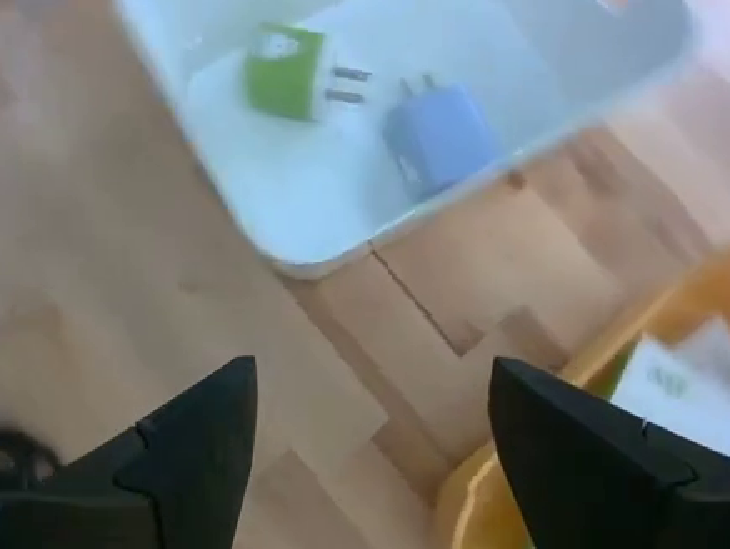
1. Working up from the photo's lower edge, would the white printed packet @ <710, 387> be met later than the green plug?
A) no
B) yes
A
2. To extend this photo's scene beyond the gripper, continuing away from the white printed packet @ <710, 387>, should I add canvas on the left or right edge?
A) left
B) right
A
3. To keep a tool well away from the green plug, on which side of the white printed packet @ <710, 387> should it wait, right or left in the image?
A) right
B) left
A
